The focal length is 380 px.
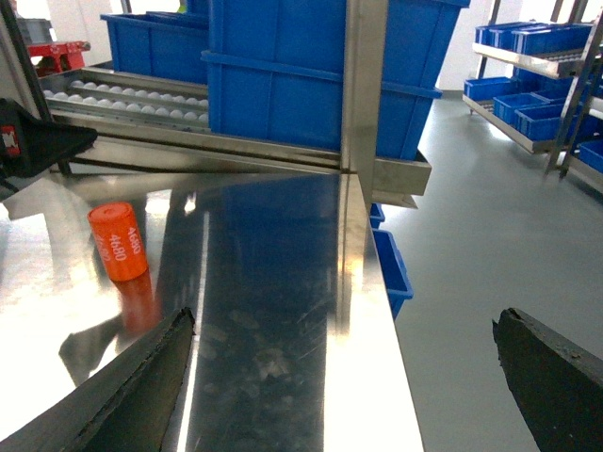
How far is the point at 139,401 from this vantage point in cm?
7.9

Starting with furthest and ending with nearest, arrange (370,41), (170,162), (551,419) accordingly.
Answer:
(170,162), (370,41), (551,419)

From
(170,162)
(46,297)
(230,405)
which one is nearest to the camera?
(230,405)

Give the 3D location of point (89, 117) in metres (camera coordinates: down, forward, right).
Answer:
(-0.242, 0.770, -0.449)

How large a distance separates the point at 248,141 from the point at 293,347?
1.724 ft

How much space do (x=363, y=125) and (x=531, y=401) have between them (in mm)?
662

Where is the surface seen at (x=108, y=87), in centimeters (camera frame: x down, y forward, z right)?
(-43.2, 109.3, -58.0)

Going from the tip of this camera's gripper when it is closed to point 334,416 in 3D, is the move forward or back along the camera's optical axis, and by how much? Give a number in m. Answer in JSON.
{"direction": "forward", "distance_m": 0.200}

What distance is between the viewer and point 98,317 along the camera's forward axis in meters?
0.40

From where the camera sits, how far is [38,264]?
481 mm

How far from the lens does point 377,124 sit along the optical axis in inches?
27.53

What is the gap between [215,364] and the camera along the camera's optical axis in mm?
345

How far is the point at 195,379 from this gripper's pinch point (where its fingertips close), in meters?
0.27

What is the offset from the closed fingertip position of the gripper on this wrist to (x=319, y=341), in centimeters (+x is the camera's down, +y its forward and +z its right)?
(8.2, 26.9, 0.2)

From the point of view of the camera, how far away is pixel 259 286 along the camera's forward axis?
44.6 cm

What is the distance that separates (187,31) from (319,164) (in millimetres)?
686

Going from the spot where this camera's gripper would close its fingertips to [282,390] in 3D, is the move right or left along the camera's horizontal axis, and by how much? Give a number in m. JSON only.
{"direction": "left", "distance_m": 0.031}

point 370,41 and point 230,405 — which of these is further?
point 370,41

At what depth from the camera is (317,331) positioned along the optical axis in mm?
382

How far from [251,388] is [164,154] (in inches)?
22.67

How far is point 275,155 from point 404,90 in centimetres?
28.9

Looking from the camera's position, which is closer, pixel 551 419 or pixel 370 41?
pixel 551 419

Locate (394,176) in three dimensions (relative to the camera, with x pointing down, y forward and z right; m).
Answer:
(-0.126, 0.815, 0.186)

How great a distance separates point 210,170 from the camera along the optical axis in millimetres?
774

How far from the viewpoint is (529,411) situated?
89 mm

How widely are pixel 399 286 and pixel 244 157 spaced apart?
636 mm

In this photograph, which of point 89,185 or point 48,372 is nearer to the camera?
point 48,372
